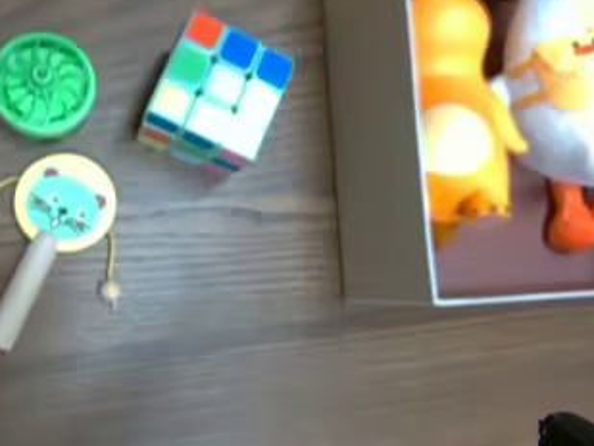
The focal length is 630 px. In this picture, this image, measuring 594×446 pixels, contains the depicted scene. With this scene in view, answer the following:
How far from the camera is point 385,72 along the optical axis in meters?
0.313

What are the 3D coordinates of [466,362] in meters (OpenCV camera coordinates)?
(0.101, 0.084, 0.390)

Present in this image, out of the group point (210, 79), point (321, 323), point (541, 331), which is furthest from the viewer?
point (541, 331)

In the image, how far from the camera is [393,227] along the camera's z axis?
0.311 m

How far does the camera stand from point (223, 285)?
1.118ft

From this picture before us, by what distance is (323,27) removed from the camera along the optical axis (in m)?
0.380

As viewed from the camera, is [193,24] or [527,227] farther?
[527,227]

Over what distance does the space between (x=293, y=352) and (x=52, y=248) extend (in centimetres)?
14.2

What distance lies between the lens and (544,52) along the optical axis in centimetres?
35.4

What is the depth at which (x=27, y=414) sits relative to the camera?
0.298 m

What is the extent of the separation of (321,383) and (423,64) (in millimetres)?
183

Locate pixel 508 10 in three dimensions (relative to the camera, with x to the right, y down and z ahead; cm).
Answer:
(13.4, -13.7, 41.2)

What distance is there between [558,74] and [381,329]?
0.172 meters

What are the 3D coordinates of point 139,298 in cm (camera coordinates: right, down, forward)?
(-8.3, 4.0, 32.3)

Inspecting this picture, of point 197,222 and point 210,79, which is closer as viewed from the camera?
point 210,79

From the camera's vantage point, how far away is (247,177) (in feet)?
1.156

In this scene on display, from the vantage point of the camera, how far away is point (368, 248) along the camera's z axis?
33.6 centimetres

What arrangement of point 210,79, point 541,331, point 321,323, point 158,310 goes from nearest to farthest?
point 210,79
point 158,310
point 321,323
point 541,331

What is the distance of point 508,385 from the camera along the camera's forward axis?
15.71 inches

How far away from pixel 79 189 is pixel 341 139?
149 millimetres

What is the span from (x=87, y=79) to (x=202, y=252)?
10.9 cm

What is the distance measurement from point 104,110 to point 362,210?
0.488 feet
